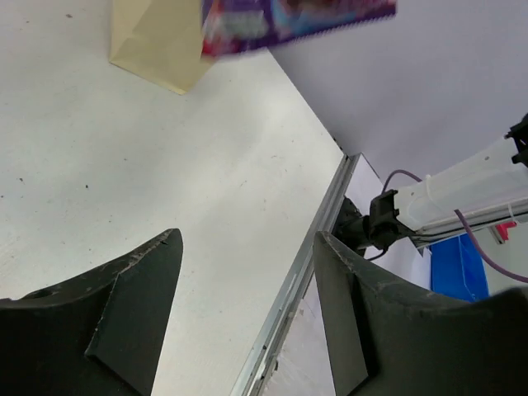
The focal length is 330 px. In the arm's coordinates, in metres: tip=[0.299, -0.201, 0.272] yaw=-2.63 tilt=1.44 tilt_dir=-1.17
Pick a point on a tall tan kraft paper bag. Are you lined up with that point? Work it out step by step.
Tall tan kraft paper bag: at (157, 33)
Spot straight below the gripper: (82, 312)
Offset right in the image ≈ -0.022 m (measured parallel to the ground, though from here the point appears right of the landing spot)
Offset up in the image ≈ 0.324 m
Image right, in the arm's axes = (cos(yaw), sin(yaw)) = (cos(-2.63), sin(-2.63)) = (-0.872, -0.490)
Image up, in the arm's axes = (-sin(yaw), cos(yaw)) = (0.490, -0.872)
Move = offset right * image right + offset up * image up = -0.022 * (-0.872, -0.490) + 0.324 * (0.490, -0.872) = (0.178, -0.272) m
Goal = tip + move = (0.299, -0.201) + (0.178, -0.272) = (0.477, -0.473) m
Length of the move = sqrt(0.178^2 + (-0.272)^2) = 0.325 m
Lined up (within 0.02 m)? 0.325 >= 0.02, so no
